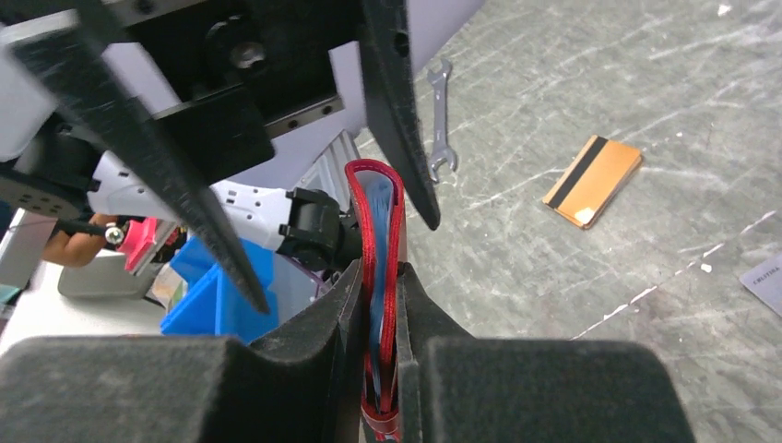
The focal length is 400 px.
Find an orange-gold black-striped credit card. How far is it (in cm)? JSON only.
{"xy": [607, 161], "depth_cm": 39.4}
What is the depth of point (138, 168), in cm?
14.5
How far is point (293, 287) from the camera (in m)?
0.682
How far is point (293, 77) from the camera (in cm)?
18.7
